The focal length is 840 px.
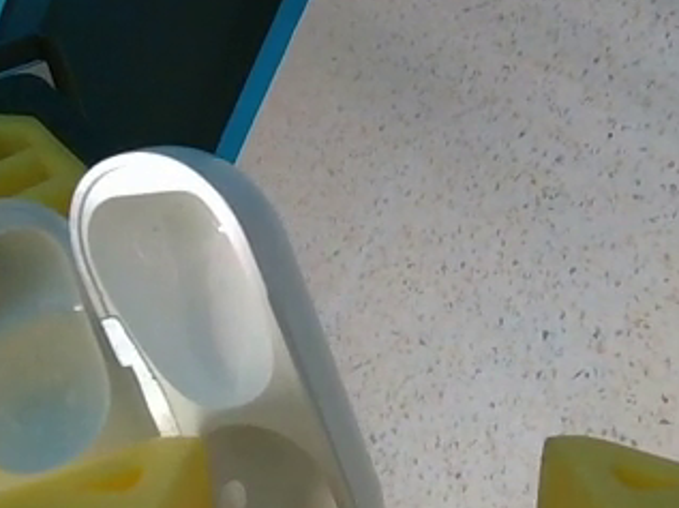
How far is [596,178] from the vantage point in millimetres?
341

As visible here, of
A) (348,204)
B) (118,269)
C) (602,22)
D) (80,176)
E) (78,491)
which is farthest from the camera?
(348,204)

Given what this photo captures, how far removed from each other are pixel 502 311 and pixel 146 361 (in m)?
0.290

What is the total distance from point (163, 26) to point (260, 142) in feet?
0.457

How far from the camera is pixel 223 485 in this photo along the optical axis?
0.334 ft

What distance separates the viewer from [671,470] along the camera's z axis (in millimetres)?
81

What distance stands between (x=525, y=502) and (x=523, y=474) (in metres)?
0.010

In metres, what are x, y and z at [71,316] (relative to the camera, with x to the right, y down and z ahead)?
(-0.034, 0.008, 0.107)

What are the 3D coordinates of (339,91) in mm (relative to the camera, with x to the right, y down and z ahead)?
(0, -109, 554)

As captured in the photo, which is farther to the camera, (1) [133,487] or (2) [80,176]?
(2) [80,176]

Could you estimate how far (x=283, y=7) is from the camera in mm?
695

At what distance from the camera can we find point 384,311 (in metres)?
0.449

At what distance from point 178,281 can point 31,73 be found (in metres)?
0.080

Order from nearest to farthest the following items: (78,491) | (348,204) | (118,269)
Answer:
(78,491)
(118,269)
(348,204)

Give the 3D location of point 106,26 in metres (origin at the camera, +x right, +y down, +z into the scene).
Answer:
(-0.191, -0.185, 0.673)

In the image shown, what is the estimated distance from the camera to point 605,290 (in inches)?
12.76

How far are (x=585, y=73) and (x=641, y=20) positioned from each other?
0.033 metres

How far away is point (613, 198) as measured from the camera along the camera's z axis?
0.331 meters

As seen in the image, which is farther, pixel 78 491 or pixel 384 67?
pixel 384 67

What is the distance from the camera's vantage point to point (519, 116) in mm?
391

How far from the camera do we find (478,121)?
41.7cm

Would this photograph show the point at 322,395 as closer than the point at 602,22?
Yes

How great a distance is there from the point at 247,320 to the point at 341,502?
2.2 cm
